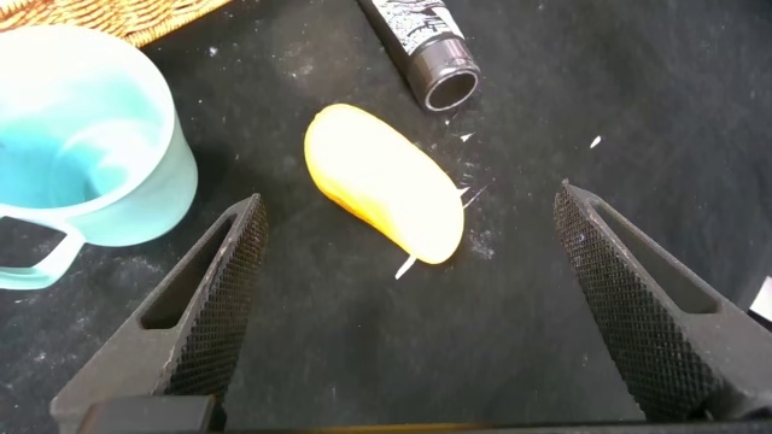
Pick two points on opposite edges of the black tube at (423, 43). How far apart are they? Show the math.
True size ≈ 5.1 cm
Edges: (394, 61), (456, 24)
Size in the image = √((456 − 394)² + (61 − 24)²) = 72 px
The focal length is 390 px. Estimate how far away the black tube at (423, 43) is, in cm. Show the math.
Distance from the camera = focal length × true size ÷ size in the image = 390 × 5.1 ÷ 72 = 27.6 cm
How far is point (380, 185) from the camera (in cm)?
22.9
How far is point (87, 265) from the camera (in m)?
0.217
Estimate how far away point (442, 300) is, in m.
0.265
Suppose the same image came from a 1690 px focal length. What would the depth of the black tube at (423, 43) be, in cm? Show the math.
Distance from the camera = focal length × true size ÷ size in the image = 1690 × 5.1 ÷ 72 = 119.7 cm
